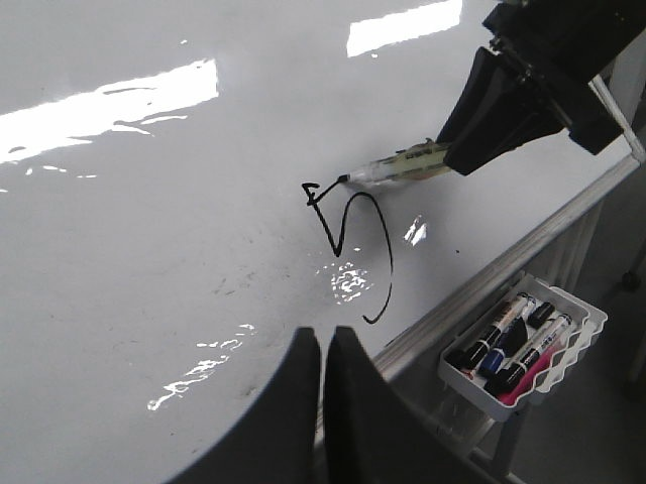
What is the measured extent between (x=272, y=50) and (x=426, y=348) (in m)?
0.242

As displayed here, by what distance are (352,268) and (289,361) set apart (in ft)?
0.830

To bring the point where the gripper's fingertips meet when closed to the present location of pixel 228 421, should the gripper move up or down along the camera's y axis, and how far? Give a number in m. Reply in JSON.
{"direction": "down", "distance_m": 0.076}

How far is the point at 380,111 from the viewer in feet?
1.336

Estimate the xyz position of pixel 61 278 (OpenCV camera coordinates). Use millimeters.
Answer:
(-132, 29, 253)

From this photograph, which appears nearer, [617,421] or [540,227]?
[540,227]

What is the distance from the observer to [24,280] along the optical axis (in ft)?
0.804

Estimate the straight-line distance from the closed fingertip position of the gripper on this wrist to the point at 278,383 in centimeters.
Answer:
3.2

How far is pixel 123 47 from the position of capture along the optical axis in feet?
1.009

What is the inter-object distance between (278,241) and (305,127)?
92mm

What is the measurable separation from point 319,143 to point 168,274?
0.148 meters

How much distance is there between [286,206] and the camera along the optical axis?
1.094 feet

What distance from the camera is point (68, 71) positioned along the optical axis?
0.937 feet

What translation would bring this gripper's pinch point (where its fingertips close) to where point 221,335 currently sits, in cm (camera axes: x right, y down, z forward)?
(-5.8, 3.2, 16.8)

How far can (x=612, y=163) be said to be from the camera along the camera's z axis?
57.7 cm

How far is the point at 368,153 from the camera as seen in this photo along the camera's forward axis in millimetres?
386

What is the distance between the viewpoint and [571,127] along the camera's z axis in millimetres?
269

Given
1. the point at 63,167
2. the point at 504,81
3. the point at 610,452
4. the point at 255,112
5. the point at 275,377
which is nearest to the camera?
the point at 275,377

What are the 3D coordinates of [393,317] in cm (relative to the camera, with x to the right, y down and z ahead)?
(4.9, 6.7, 35.0)

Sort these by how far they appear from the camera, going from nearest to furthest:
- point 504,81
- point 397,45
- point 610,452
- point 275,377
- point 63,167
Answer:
point 275,377, point 63,167, point 504,81, point 397,45, point 610,452

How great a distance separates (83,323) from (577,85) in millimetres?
291

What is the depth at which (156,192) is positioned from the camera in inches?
11.48

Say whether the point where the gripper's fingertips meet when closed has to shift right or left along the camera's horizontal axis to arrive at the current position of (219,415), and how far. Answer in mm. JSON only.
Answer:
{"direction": "left", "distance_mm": 56}

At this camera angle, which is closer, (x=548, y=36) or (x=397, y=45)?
(x=548, y=36)

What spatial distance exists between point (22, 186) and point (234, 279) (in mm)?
121

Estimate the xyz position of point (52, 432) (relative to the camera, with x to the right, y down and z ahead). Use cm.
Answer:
(-12.5, 9.7, 23.3)

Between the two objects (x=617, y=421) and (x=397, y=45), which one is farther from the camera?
(x=617, y=421)
